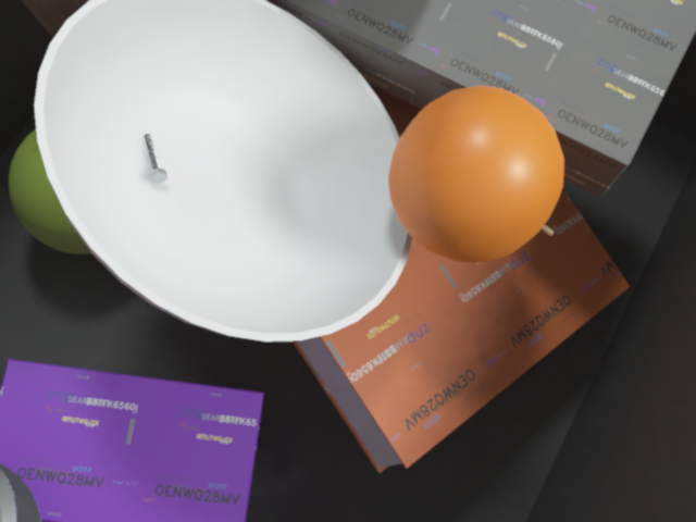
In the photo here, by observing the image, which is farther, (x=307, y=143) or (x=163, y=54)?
(x=307, y=143)

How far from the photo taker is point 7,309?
48.6cm

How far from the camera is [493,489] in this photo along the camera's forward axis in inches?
19.11

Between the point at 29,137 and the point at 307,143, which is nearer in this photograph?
the point at 307,143

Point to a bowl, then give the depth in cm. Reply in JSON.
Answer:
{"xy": [235, 161], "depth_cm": 38.9}

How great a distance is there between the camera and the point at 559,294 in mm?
444

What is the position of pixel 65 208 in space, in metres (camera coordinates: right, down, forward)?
(-0.095, -0.018, 0.287)

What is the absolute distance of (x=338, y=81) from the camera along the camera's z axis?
0.395 m

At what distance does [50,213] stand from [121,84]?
0.099 m

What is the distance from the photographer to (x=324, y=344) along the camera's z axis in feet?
1.268

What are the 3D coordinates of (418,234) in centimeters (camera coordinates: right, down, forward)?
(2.8, -1.1, 34.0)

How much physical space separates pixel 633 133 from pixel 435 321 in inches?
4.92

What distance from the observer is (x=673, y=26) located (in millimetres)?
375

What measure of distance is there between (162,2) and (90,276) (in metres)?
0.195

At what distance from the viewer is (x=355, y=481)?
0.479 metres

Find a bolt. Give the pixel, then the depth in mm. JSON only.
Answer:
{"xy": [157, 171], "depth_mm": 354}

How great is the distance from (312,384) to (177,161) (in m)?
0.175

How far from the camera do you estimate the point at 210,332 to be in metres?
0.494

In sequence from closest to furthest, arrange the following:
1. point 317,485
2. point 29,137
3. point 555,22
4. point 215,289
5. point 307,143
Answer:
point 215,289 → point 555,22 → point 307,143 → point 29,137 → point 317,485
